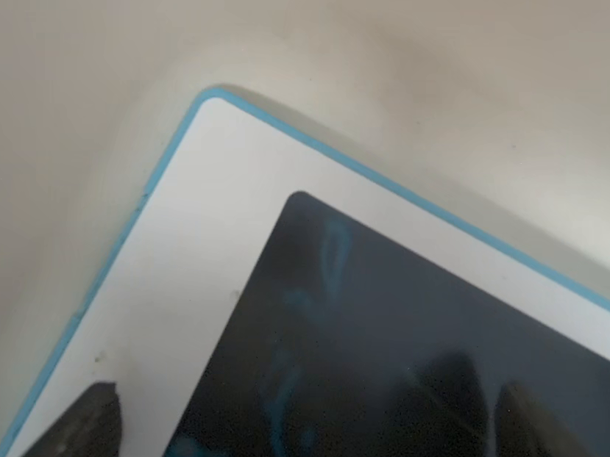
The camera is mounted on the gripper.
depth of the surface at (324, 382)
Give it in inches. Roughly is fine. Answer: 4 in
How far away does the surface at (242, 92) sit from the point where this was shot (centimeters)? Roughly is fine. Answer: 11 cm
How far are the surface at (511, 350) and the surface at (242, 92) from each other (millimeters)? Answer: 81 mm
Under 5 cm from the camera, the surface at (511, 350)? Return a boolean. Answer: false
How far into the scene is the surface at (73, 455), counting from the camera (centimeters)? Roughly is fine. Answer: 8 cm
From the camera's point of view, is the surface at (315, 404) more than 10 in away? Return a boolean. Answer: false
